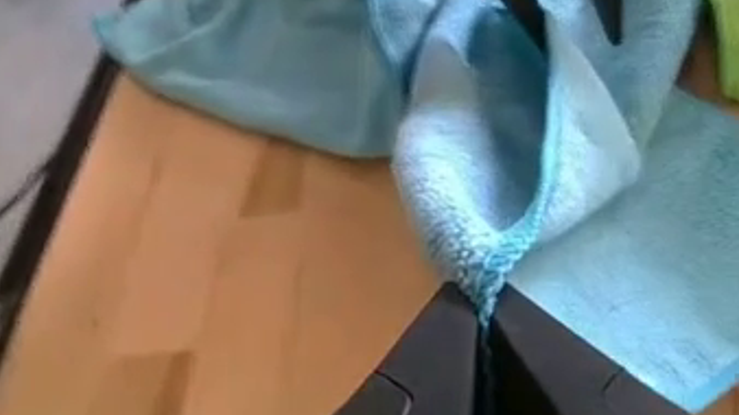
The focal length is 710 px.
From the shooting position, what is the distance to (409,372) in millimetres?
74

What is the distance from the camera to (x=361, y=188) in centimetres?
34.4

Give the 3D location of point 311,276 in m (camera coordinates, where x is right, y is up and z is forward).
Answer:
(-0.025, -0.031, 0.319)

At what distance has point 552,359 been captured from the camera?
3.05 inches

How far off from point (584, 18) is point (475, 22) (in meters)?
0.057

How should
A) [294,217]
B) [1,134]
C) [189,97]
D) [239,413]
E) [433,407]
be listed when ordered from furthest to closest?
[1,134], [189,97], [294,217], [239,413], [433,407]

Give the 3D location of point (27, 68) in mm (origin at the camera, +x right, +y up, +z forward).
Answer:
(-953, 389, 2022)

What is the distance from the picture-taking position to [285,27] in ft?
1.402

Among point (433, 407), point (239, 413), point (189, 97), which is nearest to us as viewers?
point (433, 407)

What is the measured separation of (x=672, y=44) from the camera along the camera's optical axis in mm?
317

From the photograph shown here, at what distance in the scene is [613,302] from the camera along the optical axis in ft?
0.891

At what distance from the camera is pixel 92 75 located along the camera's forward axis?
45.0cm

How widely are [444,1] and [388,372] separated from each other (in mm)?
315

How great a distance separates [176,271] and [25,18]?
219.3cm

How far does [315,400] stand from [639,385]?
0.222 m

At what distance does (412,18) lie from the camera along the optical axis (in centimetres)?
37.2

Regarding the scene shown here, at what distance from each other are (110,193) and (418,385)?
340mm

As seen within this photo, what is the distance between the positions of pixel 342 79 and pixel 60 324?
18.4 centimetres

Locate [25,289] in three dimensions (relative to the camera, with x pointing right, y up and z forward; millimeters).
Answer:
(-164, -39, 349)

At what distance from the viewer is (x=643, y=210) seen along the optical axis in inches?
11.64

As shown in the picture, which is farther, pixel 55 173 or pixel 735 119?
pixel 55 173

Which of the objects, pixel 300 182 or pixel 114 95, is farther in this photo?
pixel 114 95

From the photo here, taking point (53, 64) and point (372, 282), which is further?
point (53, 64)
